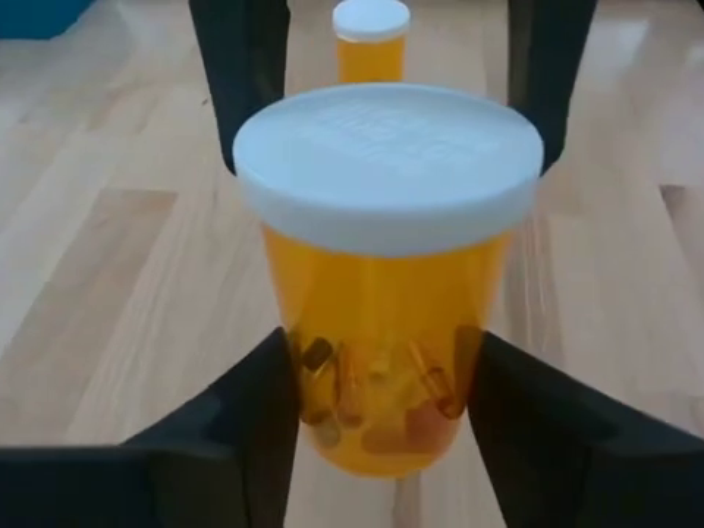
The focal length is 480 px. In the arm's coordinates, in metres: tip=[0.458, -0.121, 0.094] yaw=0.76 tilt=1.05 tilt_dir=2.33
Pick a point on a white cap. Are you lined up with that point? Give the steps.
White cap: pixel (387, 167)
Spot straight below the gripper: (385, 350)
Gap right in the image ~ -0.003 m
Gap up in the image ~ -0.004 m
Image right, in the arm's axes = (cos(yaw), sin(yaw)) = (cos(0.76), sin(0.76)) = (0.725, 0.689)
Image up, in the arm's axes = (-sin(yaw), cos(yaw)) = (-0.689, 0.725)
Move = gap right * image right + gap up * image up = -0.003 * (0.725, 0.689) + (-0.004) * (-0.689, 0.725) = (0.001, -0.005) m
Target = tip + move = (0.458, -0.121) + (0.001, -0.005) = (0.459, -0.126) m
Distance to move = sqrt(0.001**2 + (-0.005)**2) = 0.005 m
Lined up (within 0.02 m)? 0.005 < 0.02, so yes
